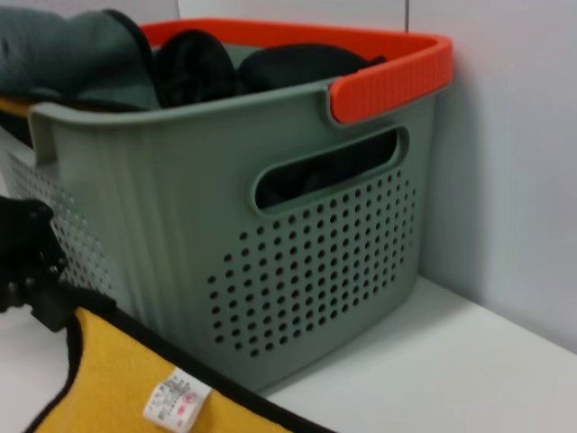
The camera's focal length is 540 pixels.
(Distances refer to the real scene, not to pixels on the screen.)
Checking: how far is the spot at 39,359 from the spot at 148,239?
Around 184 mm
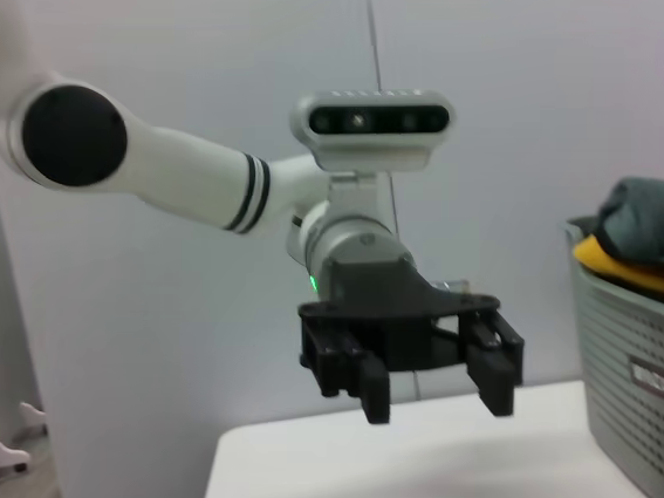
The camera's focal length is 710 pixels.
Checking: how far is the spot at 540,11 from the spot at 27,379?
Around 2680 mm
